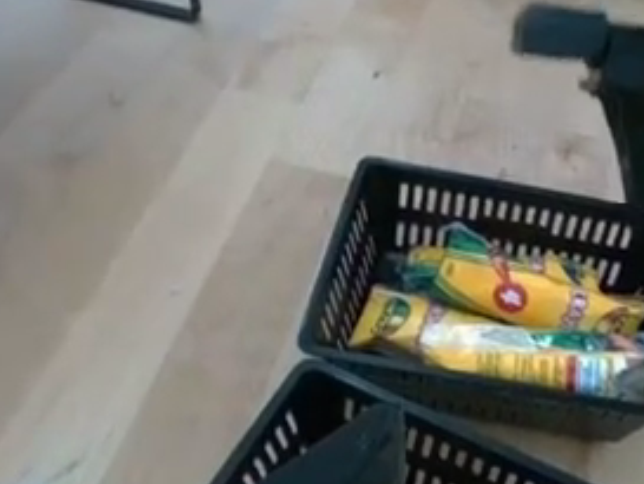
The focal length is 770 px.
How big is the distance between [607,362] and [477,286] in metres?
0.07

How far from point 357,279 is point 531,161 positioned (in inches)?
5.89

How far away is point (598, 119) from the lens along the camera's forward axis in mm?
466

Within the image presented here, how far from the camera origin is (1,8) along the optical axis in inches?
21.29

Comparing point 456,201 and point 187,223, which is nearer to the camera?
point 456,201

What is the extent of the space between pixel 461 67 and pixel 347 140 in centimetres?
10.3

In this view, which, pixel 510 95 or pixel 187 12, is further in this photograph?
pixel 187 12

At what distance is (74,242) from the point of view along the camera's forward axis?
1.351 feet

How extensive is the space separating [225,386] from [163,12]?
0.28 meters

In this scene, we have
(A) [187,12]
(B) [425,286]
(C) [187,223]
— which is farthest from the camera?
(A) [187,12]

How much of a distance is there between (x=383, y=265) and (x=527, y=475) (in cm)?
14.8

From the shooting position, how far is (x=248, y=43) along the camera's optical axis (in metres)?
0.52

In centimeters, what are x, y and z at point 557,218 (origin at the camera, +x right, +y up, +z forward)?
(11.3, 1.2, 35.6)

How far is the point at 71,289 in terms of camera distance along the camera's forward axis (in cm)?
39.3

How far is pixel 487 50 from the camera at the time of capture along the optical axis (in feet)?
1.68

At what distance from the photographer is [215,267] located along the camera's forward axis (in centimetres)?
39.8

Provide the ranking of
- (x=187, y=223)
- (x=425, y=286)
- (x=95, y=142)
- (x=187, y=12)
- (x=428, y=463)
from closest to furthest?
(x=428, y=463), (x=425, y=286), (x=187, y=223), (x=95, y=142), (x=187, y=12)

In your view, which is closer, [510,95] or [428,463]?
[428,463]

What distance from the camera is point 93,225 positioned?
1.373 ft

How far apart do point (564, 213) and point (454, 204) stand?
54 mm

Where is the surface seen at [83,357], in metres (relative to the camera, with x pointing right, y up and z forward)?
(-0.103, -0.052, 0.367)

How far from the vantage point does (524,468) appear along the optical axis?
261 mm

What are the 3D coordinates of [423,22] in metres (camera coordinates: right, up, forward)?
(0.071, 0.150, 0.532)
